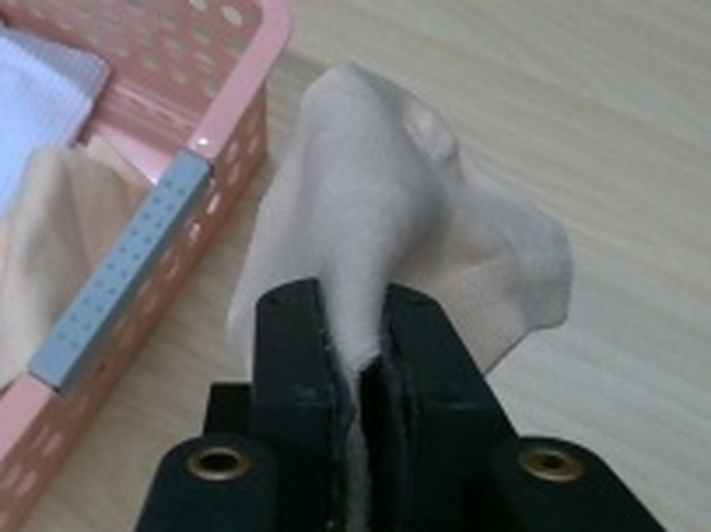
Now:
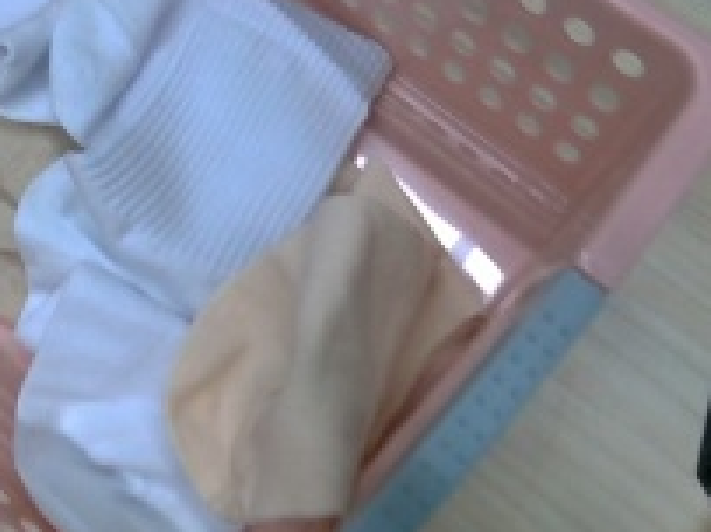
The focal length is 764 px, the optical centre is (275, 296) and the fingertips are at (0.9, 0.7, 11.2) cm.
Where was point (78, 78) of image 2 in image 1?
out of view
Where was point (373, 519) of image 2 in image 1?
[49, 344]
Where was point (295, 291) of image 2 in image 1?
[12, 225]
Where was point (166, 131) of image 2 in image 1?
out of view
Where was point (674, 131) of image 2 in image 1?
[251, 47]
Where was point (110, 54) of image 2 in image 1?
out of view
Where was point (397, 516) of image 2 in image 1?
[67, 337]
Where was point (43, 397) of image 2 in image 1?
out of view
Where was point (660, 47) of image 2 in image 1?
out of view
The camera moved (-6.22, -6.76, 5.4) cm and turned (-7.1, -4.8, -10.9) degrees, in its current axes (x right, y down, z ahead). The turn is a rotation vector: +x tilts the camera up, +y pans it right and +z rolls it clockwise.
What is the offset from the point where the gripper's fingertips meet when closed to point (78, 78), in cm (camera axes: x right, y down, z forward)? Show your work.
Match in image 1: out of view, so can't triangulate
Depth by eye ≈ 23.7 cm
Right of the camera = (x - centre x) × depth / focal length = (78 - 275) × 23.7 / 764 = -6.1 cm
Down from the camera = (y - centre y) × depth / focal length = (78 - 296) × 23.7 / 764 = -6.8 cm
From the fingertips = (right, down, depth) - fingertips = (-6.1, -6.8, 23.7) - (0.9, 0.7, 11.2) = (-7.0, -7.5, 12.5) cm
Between the fingers? no
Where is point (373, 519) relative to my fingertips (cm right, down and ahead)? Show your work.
Match in image 1: (49, 344)
Lens distortion: small
Without the rotation = (49, 344) rotated by (7.1, 4.8, 10.9) degrees = (120, 213)
Shift in y = 213 - 519 = -306 px
Pixels from centre = 213 - 296 = -83 px
Depth = (focal length × move down - pixels from centre × move ahead) / shift = (764 × (-6.76) - (-83) × 5.4) / (-306) = (-5164.64 - (-448.2)) / (-306) = -4716.44 / (-306) = 15.4 cm
Right of the camera = (x - centre x) × depth / focal length = (373 - 275) × 15.4 / 764 = 2.0 cm
Down from the camera = (y - centre y) × depth / focal length = (519 - 296) × 15.4 / 764 = 4.5 cm
From the fingertips = (right, down, depth) - fingertips = (2.0, 4.5, 15.4) - (0.9, 0.7, 11.2) = (1.1, 3.8, 4.2) cm
Between the fingers? no
